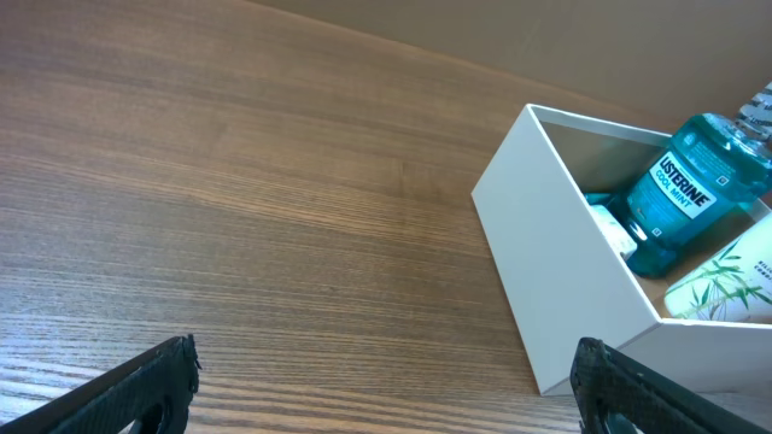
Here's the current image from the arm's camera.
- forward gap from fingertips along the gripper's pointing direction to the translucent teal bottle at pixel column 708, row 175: 0.210 m
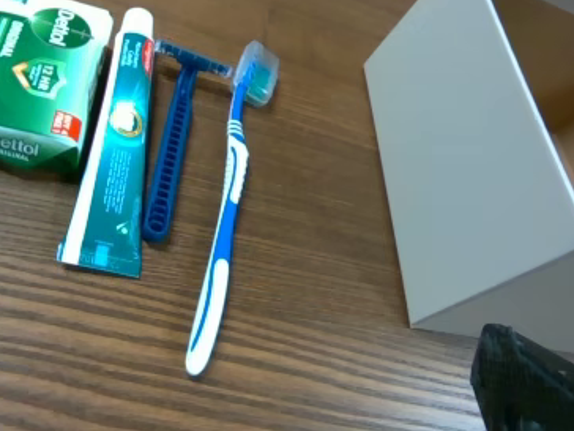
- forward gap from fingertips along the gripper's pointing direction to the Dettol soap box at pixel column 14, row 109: 0.124 m
